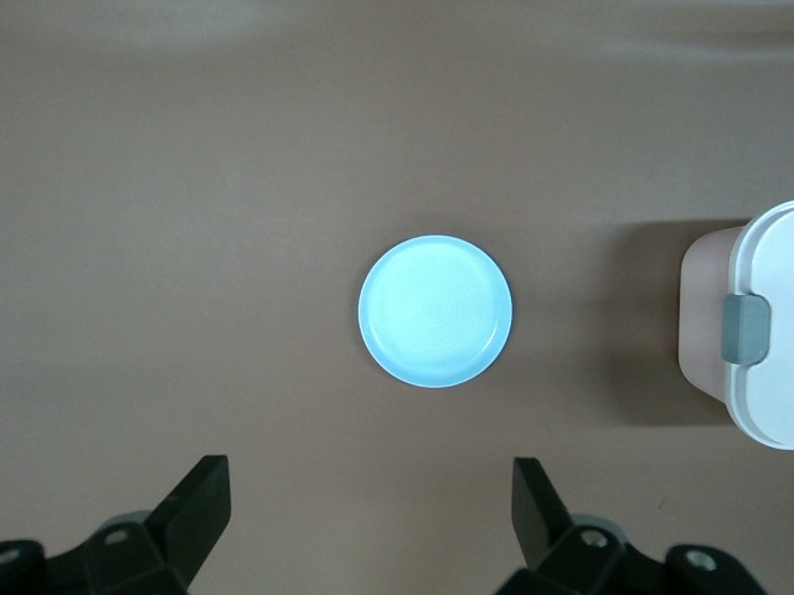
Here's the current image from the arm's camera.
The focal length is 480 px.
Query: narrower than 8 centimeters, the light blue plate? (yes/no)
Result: No.
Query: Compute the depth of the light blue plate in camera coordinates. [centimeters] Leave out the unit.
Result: 59.4
